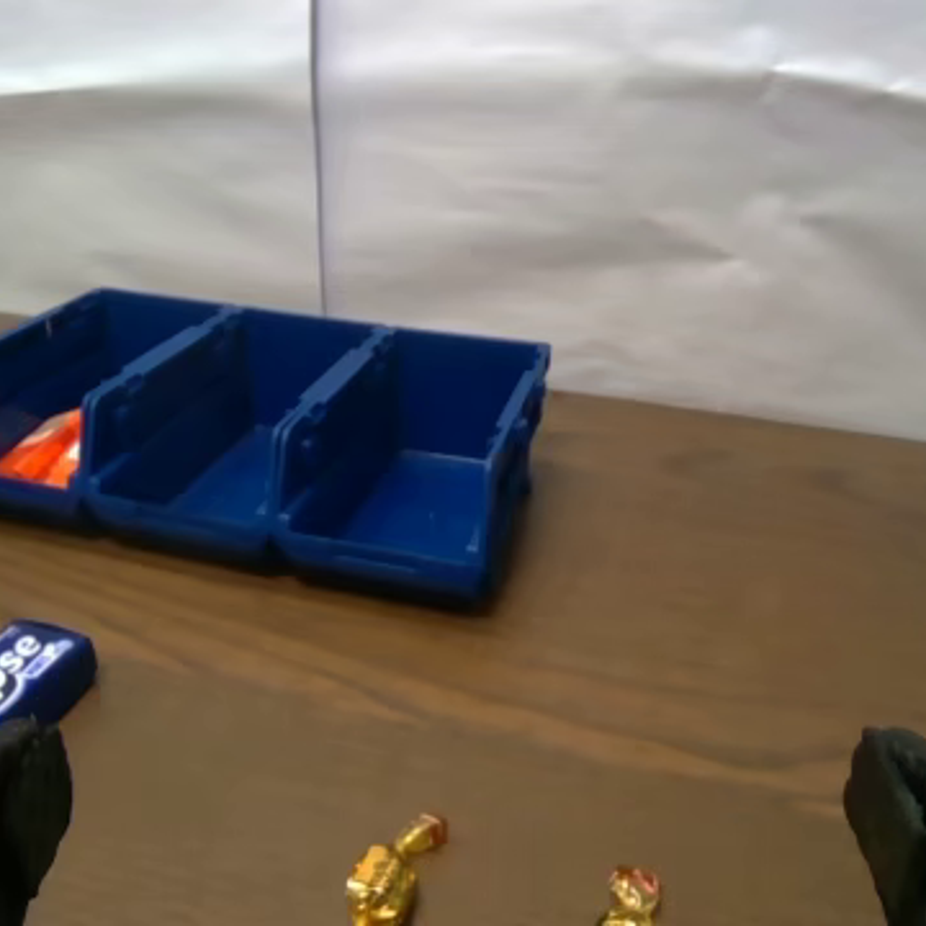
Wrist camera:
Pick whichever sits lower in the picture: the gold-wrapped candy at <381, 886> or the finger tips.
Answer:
the gold-wrapped candy at <381, 886>
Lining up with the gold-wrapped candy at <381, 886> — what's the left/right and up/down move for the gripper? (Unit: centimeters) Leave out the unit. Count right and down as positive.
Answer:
[-2.9, 16.5]
